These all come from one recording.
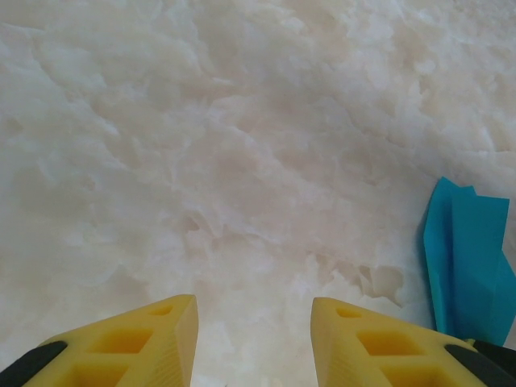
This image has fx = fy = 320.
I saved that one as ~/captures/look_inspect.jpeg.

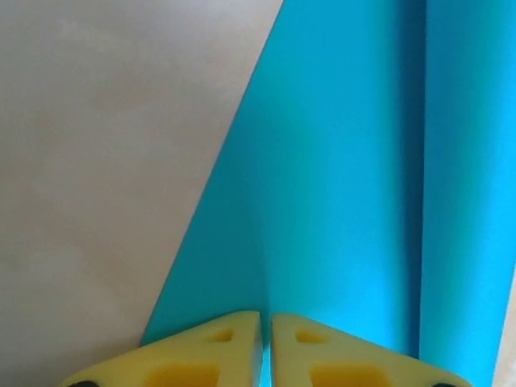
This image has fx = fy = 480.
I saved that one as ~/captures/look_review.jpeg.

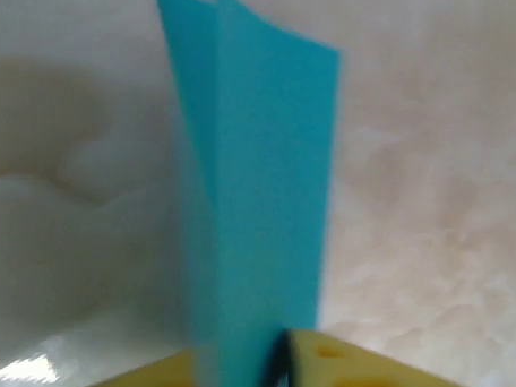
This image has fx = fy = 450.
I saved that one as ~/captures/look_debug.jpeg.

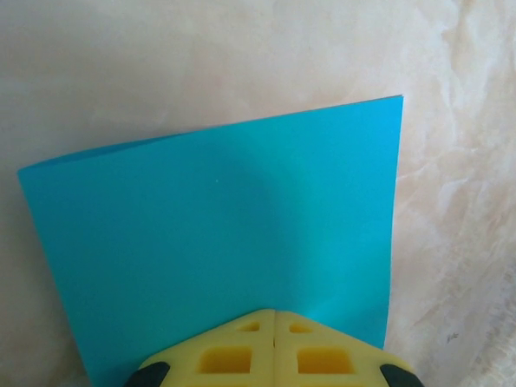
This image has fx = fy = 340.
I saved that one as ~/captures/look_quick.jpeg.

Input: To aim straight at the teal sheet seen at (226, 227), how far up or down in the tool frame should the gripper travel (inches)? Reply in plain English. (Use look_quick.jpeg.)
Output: Roughly 1.4 inches up.
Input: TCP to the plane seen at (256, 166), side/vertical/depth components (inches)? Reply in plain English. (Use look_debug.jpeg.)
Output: Shift 0.2 inches to the left, 1.0 inches up and 1.5 inches forward.
